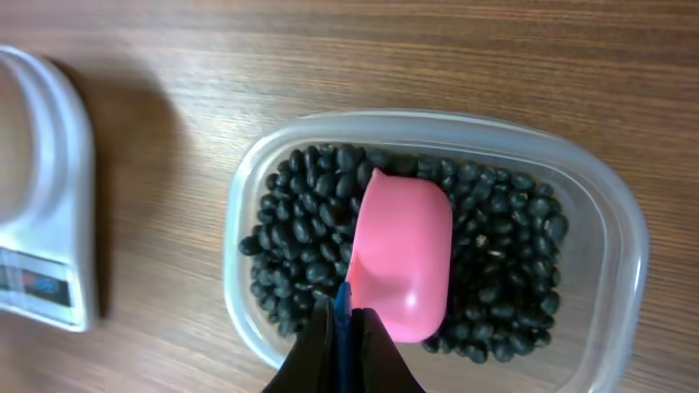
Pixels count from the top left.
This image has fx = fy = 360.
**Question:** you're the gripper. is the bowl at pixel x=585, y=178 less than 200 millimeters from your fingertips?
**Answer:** yes

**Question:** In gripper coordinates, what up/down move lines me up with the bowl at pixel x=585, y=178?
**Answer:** 27 millimeters up

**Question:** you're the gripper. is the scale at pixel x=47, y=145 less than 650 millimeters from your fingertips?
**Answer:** yes

